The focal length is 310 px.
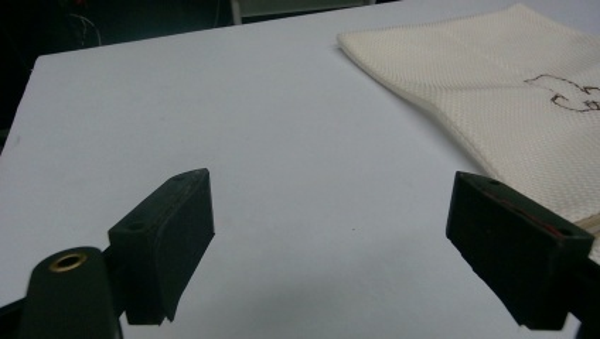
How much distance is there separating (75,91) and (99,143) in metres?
0.096

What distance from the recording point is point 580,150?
0.227m

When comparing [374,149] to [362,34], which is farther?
[362,34]

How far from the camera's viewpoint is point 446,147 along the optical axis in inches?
9.50

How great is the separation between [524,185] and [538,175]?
1.8 centimetres

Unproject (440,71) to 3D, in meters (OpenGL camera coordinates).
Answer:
(0.144, 0.101, -0.314)

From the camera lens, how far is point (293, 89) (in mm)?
293

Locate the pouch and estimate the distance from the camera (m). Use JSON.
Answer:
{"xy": [510, 91], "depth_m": 0.283}

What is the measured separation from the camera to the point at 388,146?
0.791 feet

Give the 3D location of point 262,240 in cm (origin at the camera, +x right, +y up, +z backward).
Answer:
(-2.3, -4.3, -18.5)

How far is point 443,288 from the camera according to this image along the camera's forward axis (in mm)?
166

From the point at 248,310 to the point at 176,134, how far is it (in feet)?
0.520

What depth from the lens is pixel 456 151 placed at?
238 millimetres

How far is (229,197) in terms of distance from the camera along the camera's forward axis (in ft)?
0.682

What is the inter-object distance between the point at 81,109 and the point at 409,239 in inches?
11.73

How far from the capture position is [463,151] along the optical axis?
238 millimetres

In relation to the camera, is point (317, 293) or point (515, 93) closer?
point (317, 293)
